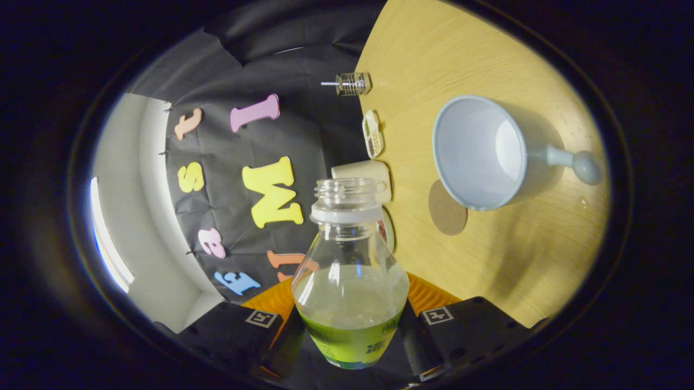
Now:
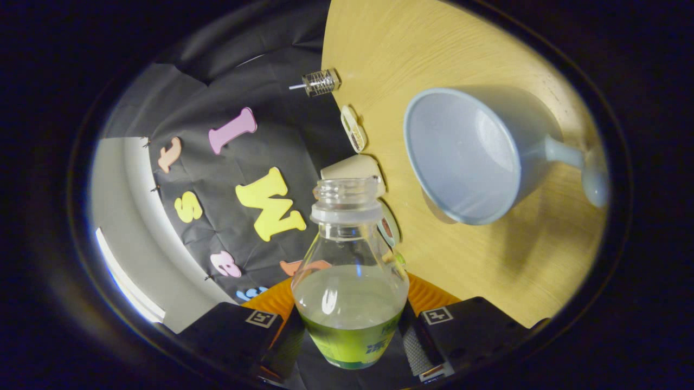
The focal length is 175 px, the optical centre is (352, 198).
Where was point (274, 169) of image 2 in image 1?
[285, 158]
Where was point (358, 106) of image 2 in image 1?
[383, 113]
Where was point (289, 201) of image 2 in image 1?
[292, 193]
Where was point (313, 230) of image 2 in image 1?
[311, 227]
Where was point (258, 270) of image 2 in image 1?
[244, 255]
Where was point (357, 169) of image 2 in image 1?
[368, 172]
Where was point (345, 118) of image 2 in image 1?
[366, 122]
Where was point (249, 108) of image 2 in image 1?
[276, 95]
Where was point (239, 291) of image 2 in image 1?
[218, 273]
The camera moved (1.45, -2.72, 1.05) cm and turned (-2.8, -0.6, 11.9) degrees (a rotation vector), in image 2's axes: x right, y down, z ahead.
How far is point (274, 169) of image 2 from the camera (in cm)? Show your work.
In image 1: (285, 158)
Lens distortion: too large to triangulate
Depth ≈ 70.5 cm
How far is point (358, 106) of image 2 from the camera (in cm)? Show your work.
In image 1: (383, 113)
Lens distortion: too large to triangulate
Depth ≈ 42.9 cm
